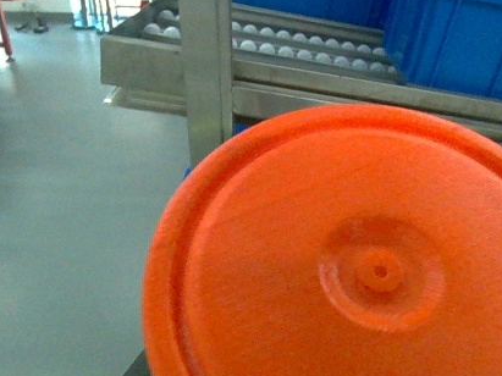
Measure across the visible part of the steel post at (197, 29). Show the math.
Real span ≈ 6.6 cm
Edge pixels: (180, 30), (230, 29)
Apparent span = √((230 - 180)² + (30 - 29)²) = 50 px
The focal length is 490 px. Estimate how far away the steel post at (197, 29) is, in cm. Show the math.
Depth = focal length × real span / apparent span = 490 × 6.6 / 50 = 64.7 cm
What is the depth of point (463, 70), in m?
0.785
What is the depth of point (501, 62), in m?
0.774
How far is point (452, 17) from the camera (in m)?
0.743
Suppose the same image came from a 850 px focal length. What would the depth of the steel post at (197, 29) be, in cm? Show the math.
Depth = focal length × real span / apparent span = 850 × 6.6 / 50 = 112.2 cm
